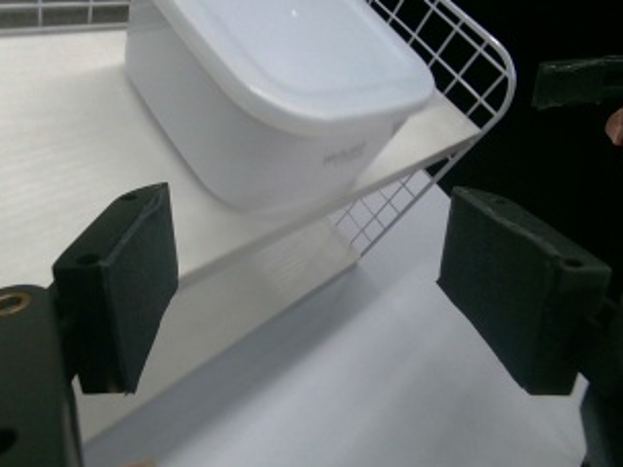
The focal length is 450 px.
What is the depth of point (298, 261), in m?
0.443
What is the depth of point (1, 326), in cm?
6.5
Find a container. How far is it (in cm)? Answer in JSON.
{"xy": [281, 82], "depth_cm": 15.8}
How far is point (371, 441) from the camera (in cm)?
38.3
